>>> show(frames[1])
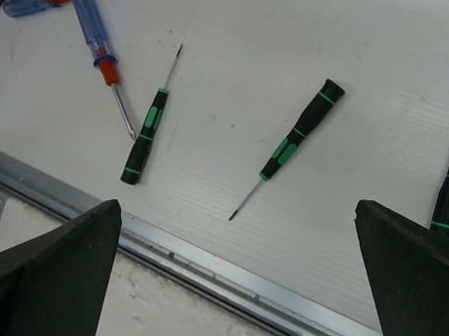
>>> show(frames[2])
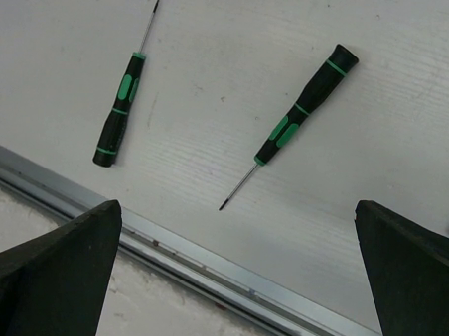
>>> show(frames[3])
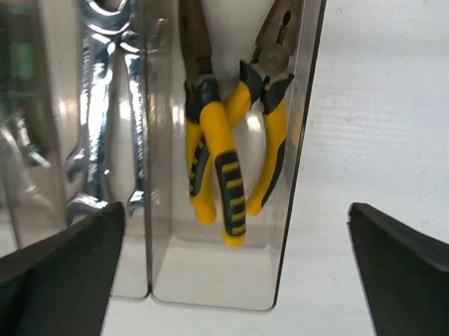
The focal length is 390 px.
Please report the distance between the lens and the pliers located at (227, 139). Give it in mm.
218
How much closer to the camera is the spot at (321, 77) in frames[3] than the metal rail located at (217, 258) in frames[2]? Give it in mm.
66
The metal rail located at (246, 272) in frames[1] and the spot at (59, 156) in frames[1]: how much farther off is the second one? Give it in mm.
102
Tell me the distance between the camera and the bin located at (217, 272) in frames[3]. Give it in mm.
308
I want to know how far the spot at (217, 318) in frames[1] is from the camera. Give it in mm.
339
